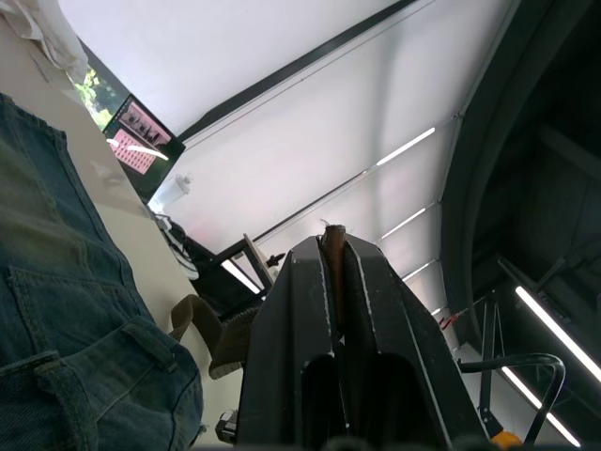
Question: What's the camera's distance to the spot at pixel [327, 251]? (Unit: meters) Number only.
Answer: 0.087

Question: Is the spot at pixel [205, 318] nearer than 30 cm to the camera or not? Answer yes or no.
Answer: no

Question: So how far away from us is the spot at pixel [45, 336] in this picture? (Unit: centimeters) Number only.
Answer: 23.5

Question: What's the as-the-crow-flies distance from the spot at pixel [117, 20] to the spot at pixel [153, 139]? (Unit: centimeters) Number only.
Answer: 30.7

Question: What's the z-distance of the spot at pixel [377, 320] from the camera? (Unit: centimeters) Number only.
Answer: 6.3

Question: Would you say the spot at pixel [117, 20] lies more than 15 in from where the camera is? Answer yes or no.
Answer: yes

